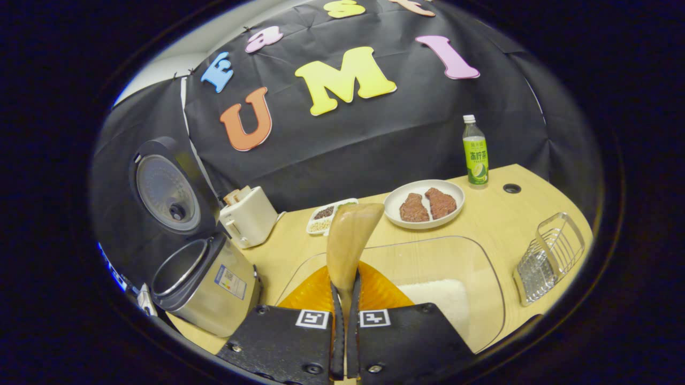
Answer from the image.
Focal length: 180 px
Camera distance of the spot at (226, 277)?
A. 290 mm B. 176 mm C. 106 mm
B. 176 mm
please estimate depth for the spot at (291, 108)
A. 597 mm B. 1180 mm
A. 597 mm
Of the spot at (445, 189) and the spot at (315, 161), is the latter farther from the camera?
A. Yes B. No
A. Yes
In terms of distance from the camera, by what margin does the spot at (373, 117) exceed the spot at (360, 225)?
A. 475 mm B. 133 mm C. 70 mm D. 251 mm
A. 475 mm
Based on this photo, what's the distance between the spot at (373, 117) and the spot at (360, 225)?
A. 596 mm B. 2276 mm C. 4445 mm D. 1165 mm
A. 596 mm
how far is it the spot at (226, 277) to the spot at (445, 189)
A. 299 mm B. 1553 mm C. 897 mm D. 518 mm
D. 518 mm
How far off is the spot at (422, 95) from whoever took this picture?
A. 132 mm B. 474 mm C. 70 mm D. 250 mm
B. 474 mm
